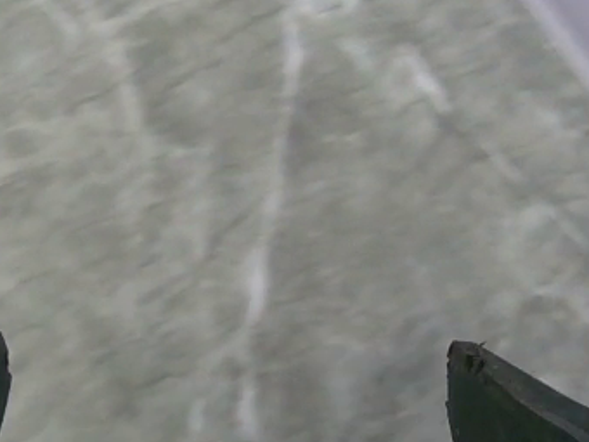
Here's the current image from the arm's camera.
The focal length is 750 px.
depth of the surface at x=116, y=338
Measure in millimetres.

232 mm

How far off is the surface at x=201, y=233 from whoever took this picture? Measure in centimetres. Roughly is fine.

25 cm

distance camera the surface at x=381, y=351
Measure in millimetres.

248 mm

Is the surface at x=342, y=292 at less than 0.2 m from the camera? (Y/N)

N

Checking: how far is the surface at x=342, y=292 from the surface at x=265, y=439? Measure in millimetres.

56 mm

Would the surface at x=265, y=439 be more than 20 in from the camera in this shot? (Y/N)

N

